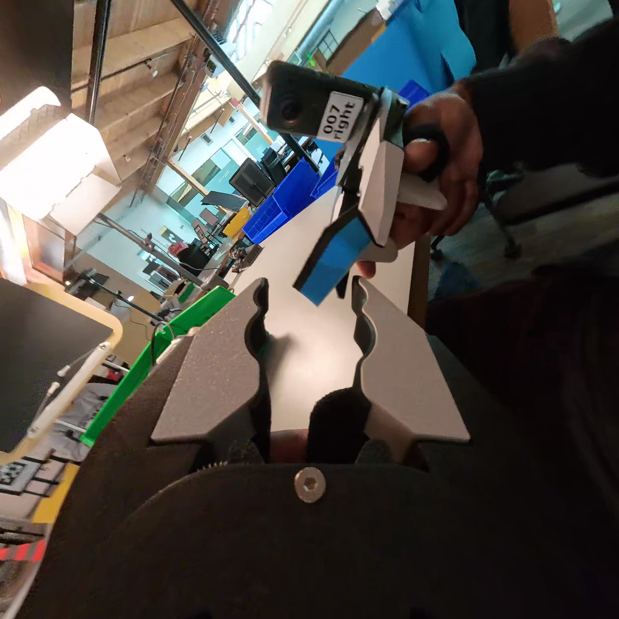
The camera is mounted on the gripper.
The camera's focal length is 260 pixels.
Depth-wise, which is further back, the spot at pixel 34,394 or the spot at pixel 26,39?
spot at pixel 26,39
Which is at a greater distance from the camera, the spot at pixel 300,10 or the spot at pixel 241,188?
spot at pixel 300,10
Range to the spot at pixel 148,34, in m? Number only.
4.03
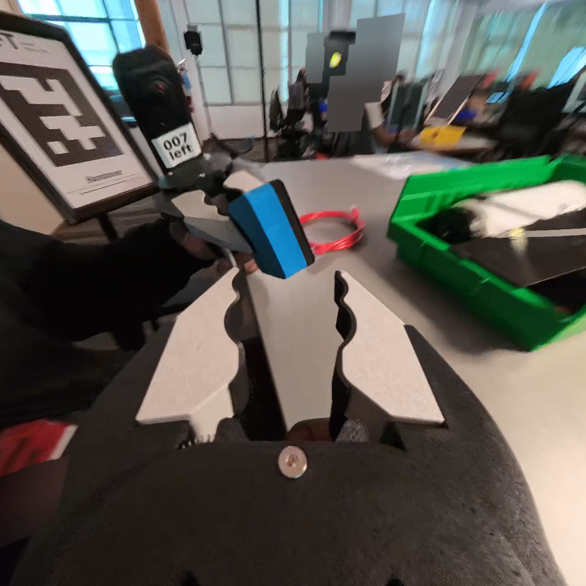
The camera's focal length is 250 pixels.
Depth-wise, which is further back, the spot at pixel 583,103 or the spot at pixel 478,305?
spot at pixel 583,103
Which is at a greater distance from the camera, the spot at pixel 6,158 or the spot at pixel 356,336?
spot at pixel 6,158
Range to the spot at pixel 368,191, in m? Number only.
0.57
